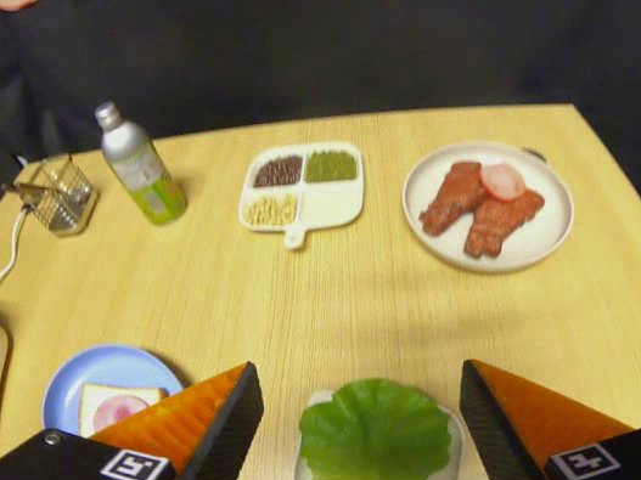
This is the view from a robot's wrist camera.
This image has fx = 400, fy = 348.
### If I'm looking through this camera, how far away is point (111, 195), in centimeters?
Close to 62.2 centimeters.

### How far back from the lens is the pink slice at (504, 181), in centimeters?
Close to 42.2 centimeters.

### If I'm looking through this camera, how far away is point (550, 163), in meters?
It's roughly 0.477 meters from the lens.

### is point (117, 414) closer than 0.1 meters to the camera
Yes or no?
no

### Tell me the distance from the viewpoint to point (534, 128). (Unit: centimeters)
It's 53.4 centimeters away.

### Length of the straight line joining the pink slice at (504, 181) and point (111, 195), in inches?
Approximately 24.0 inches.

